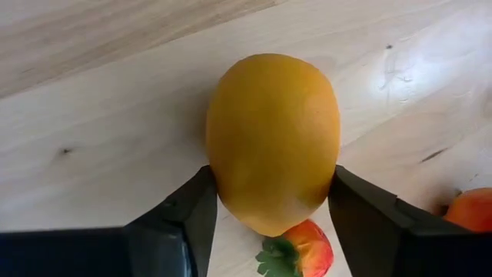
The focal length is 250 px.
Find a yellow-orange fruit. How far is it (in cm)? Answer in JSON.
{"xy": [274, 138], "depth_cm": 8.3}
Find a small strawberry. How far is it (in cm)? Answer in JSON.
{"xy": [303, 248], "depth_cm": 12.3}
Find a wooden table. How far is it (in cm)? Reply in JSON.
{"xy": [91, 131], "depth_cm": 11.8}
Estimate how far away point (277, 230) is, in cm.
10.0
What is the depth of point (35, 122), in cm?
11.1
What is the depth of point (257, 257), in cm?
14.2
